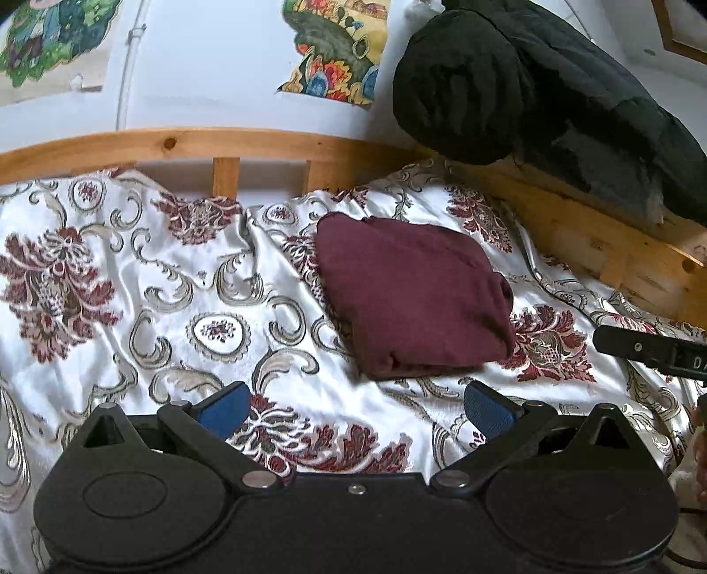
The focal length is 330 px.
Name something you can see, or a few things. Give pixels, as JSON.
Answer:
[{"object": "maroon cloth", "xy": [411, 296]}]

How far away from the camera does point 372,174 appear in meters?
0.701

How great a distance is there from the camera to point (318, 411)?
271mm

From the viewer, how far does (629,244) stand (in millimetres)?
467

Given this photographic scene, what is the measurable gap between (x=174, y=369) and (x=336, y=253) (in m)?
0.257

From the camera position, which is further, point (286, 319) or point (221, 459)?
point (286, 319)

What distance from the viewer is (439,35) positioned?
0.407m

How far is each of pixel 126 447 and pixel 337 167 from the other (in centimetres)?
66.4

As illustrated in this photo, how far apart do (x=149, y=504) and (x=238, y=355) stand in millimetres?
264

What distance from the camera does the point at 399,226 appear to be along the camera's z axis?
1.637ft

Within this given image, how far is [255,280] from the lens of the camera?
0.383 metres

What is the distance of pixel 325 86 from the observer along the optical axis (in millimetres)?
603

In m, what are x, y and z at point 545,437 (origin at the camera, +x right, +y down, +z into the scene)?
(0.052, 0.037, 0.075)

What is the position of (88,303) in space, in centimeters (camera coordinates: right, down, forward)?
(-28.7, -0.1, 26.8)

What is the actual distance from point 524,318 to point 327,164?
46.9 cm

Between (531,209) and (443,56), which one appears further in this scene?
(531,209)

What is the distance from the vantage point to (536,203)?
61.2 centimetres

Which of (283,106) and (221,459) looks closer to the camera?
(221,459)
